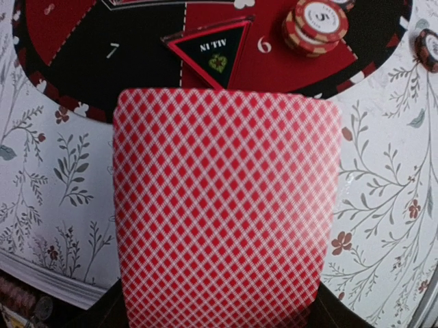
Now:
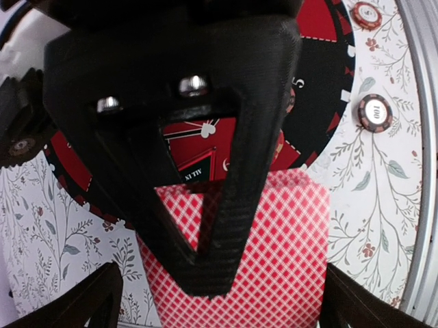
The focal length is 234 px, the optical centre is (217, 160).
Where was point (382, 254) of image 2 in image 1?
[425, 218]
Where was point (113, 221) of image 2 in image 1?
[72, 107]
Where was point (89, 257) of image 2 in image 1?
[26, 165]
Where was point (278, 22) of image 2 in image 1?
out of view
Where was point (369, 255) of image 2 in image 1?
[413, 216]
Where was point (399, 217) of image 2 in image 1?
out of view
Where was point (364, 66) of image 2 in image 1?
[420, 7]
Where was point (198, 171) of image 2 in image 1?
[222, 42]
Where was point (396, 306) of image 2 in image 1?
[422, 293]
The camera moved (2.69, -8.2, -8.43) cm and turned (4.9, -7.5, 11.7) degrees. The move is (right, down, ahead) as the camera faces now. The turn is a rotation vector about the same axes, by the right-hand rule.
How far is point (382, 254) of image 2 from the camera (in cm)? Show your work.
Same point in image 1: (425, 218)
Lens distortion: too large to triangulate
Depth by eye ≈ 20.1 cm
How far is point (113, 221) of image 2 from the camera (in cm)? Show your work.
Same point in image 1: (72, 107)
Lens distortion: too large to triangulate
Depth by eye ≈ 26.3 cm
